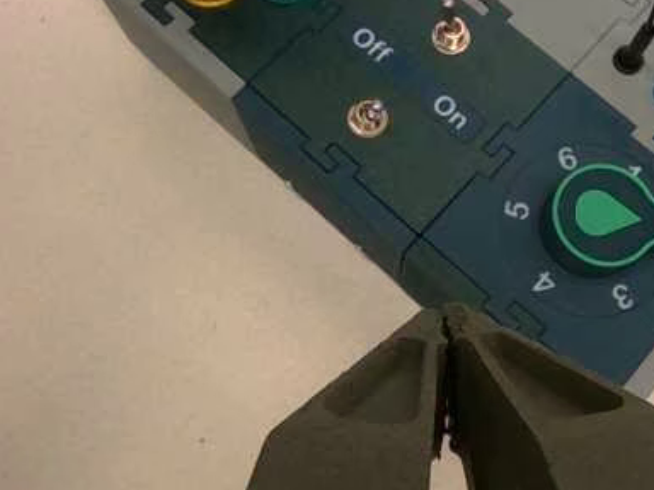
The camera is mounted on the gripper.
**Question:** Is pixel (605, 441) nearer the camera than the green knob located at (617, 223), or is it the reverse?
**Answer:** pixel (605, 441)

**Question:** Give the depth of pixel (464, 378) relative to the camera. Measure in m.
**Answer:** roughly 0.119m

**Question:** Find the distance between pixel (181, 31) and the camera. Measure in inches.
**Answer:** roughly 12.7in

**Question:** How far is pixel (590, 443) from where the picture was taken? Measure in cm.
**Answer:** roughly 8.0cm

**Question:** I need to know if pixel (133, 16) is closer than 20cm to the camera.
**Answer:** nope

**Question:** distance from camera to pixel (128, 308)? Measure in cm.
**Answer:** roughly 38.7cm

